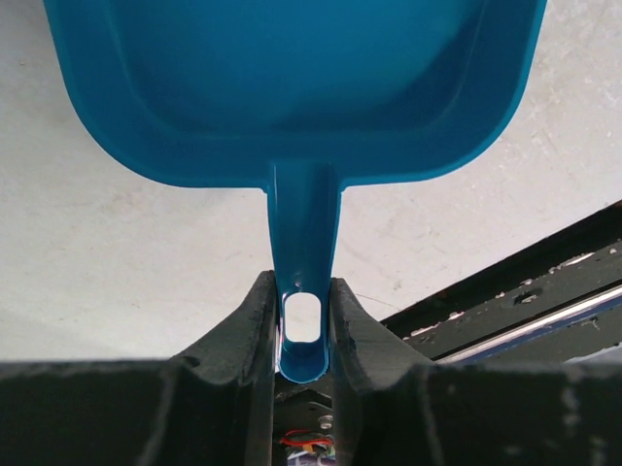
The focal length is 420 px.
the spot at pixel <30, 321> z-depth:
10.0 in
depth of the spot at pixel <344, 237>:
8.4 in
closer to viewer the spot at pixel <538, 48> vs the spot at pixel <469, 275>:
The spot at pixel <538, 48>
